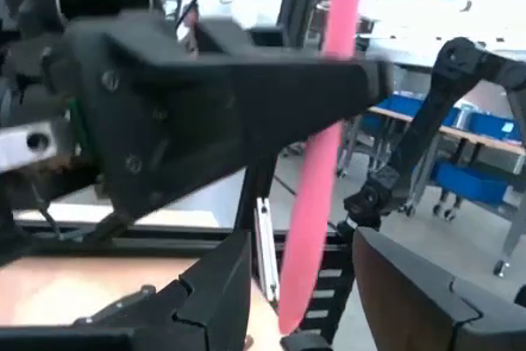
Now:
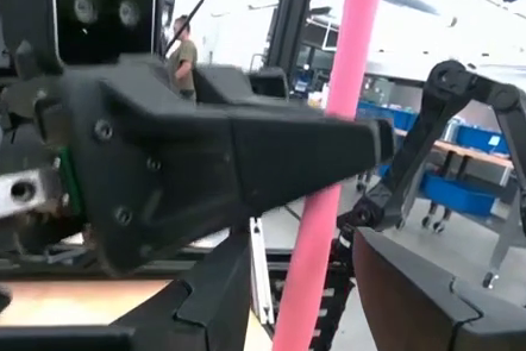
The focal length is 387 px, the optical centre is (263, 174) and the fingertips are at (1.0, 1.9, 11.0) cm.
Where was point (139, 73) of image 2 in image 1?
[141, 26]
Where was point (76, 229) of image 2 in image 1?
[90, 180]
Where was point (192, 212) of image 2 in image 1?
[198, 159]
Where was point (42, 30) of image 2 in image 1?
out of view
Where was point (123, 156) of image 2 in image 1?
[130, 106]
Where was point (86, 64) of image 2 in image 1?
[87, 17]
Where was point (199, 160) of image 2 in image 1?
[203, 108]
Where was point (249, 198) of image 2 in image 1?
[252, 142]
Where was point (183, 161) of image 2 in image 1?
[188, 109]
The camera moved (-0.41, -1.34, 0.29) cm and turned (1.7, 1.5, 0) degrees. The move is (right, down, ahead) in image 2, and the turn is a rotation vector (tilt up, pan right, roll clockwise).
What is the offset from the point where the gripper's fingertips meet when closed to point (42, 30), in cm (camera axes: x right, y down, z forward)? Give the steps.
Match in image 1: out of view, so can't triangulate
Depth ≈ 13.5 cm
Right of the camera = (x - centre x) · depth / focal length = (42 - 263) · 13.5 / 387 = -7.7 cm
Down from the camera = (y - centre y) · depth / focal length = (30 - 174) · 13.5 / 387 = -5.0 cm
From the fingertips = (right, down, depth) - fingertips = (-7.7, -5.0, 13.5) - (1.0, 1.9, 11.0) = (-8.7, -6.9, 2.5) cm
Between the fingers? no
